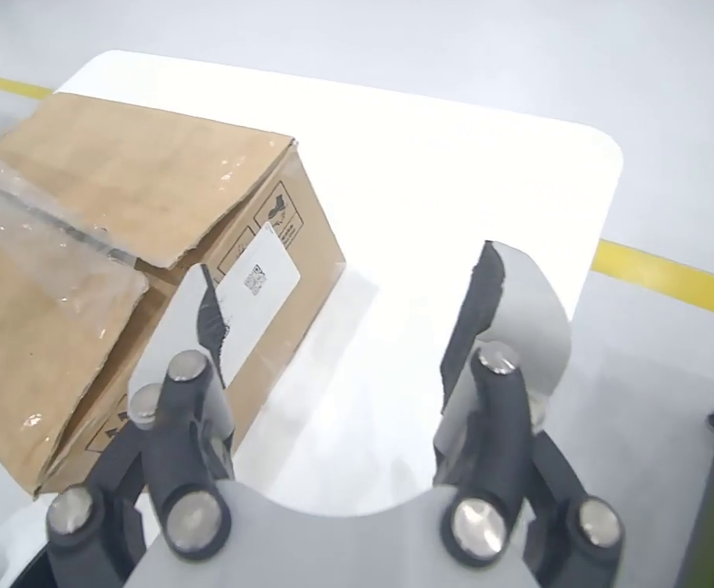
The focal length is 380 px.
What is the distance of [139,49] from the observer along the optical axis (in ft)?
6.351

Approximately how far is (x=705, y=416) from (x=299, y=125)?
0.973 meters

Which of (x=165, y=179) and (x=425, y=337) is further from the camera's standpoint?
(x=425, y=337)

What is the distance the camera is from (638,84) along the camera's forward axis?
1.179m

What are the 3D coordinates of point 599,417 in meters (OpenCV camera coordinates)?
(0.507, 0.264, 0.806)

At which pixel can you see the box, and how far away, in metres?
[91,180], 0.268 metres

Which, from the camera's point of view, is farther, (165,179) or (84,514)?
(165,179)

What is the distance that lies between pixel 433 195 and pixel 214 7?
2.402 metres

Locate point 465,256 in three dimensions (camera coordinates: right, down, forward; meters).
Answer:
(0.099, -0.034, 0.356)

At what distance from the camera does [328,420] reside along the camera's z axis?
31.8 centimetres

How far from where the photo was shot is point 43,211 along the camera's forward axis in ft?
0.864

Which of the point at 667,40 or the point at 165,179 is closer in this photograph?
the point at 165,179

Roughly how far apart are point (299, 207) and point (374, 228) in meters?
0.140

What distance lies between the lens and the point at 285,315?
0.306 m

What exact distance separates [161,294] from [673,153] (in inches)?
54.62

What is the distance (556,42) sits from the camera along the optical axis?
1335 mm

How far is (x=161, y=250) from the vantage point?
0.218 meters

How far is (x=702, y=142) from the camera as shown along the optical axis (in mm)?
1042
